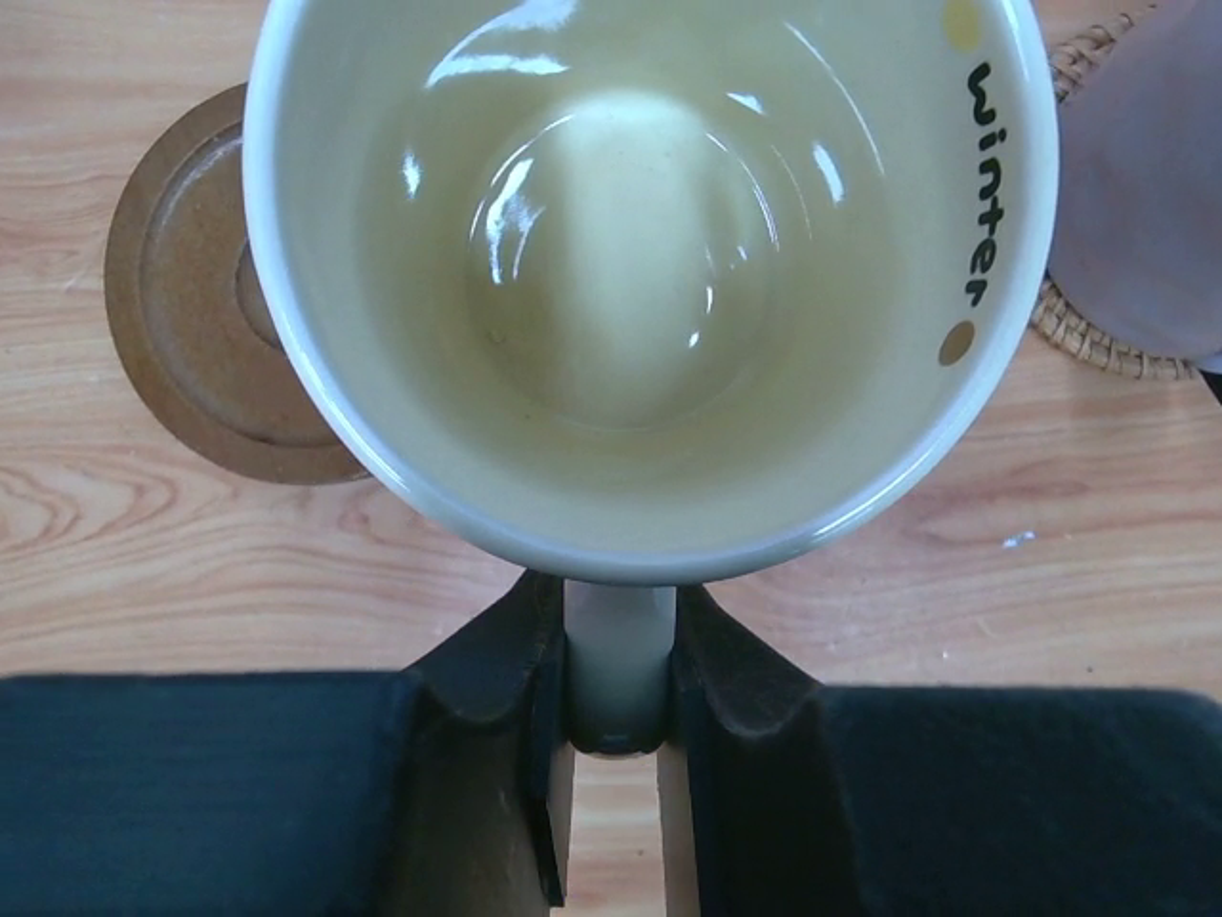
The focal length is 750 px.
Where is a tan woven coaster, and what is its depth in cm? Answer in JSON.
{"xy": [1089, 352], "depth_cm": 19.6}
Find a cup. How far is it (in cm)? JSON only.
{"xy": [646, 285], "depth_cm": 12.8}
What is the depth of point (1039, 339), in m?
0.201
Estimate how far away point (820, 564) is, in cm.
20.5
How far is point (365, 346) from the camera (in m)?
0.093
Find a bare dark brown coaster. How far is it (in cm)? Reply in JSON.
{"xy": [197, 344], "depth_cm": 20.2}
